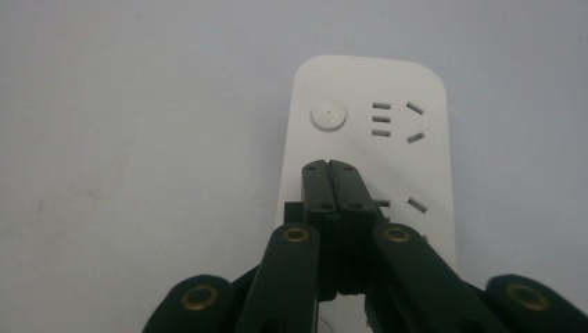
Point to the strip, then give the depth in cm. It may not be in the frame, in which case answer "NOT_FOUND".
column 368, row 89, 12.7 cm
